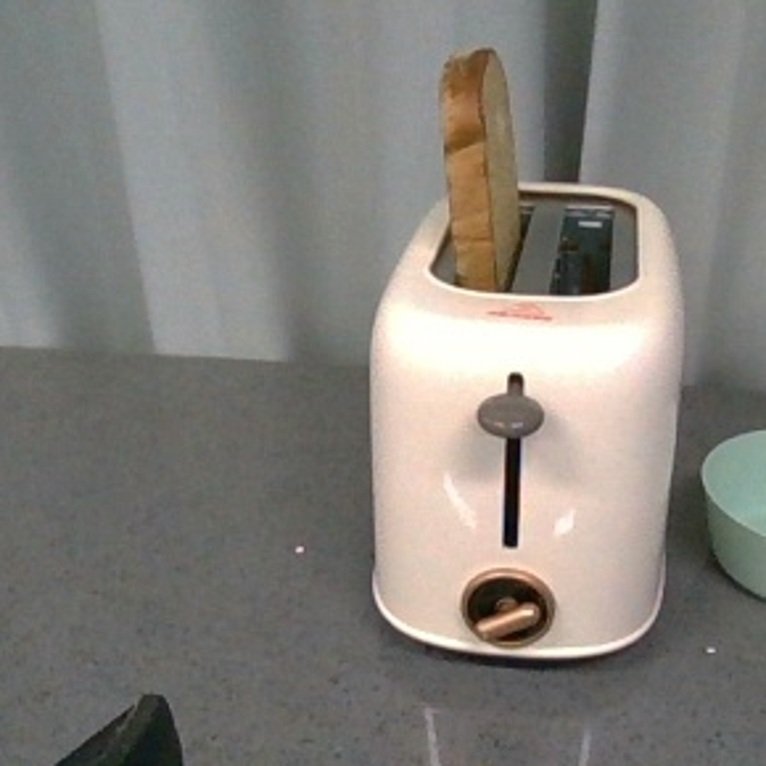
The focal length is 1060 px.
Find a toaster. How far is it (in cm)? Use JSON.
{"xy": [524, 400], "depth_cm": 38.6}
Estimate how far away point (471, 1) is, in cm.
59.8
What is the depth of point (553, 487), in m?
0.411
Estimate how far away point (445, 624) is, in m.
0.455
